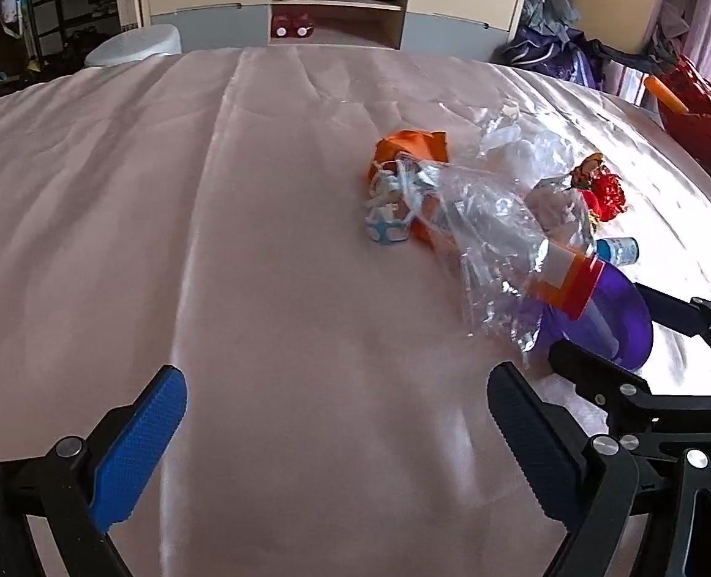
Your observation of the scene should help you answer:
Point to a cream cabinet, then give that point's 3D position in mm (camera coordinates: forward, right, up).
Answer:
(333, 0), at (1095, -71, 1059)

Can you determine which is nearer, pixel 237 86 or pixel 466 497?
pixel 466 497

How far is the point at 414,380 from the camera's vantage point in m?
0.15

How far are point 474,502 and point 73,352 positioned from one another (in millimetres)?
176

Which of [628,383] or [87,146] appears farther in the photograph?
[87,146]

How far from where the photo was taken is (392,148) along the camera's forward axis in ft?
0.61

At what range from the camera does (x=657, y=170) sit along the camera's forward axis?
0.31m

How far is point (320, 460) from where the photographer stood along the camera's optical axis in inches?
4.94

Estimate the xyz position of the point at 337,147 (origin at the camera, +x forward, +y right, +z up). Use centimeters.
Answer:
(23.9, -1.2, 9.3)

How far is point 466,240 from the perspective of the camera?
0.495ft

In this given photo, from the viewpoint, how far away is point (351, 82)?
0.31 meters

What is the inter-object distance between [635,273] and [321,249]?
20.9 centimetres

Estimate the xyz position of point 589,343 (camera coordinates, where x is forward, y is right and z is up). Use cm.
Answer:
(16.1, 11.7, -2.9)

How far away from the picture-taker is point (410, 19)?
1.13m

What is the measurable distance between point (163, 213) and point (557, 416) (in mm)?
201

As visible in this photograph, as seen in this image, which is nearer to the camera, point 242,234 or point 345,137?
point 242,234

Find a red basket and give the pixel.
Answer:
[707,113]

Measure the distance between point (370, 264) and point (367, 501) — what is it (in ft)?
0.35

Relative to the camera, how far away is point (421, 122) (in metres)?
0.28
